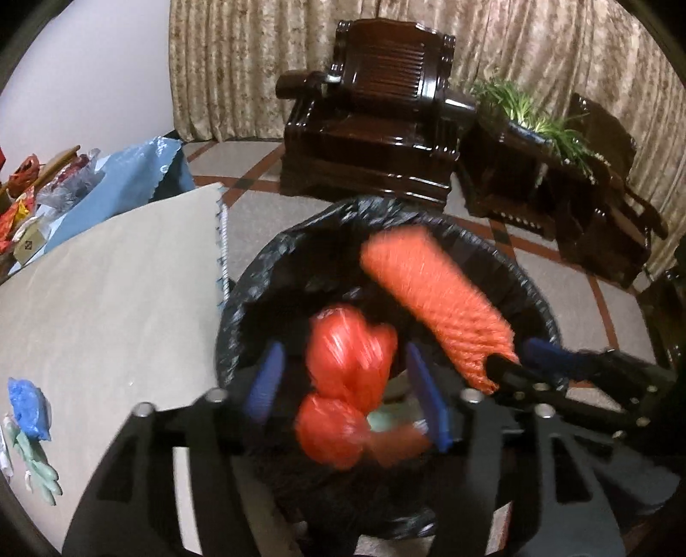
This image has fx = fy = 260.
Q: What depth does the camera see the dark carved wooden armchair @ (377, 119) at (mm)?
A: Looks like 1264 mm.
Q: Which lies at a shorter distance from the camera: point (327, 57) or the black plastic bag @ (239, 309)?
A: Closer: the black plastic bag @ (239, 309)
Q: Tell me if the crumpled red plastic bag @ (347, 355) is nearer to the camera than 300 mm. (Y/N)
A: Y
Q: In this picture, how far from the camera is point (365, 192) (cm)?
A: 115.1 cm.
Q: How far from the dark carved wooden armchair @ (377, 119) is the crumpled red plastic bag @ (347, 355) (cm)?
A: It's about 148.1 cm.
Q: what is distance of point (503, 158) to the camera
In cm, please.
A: I'd estimate 104.0 cm.
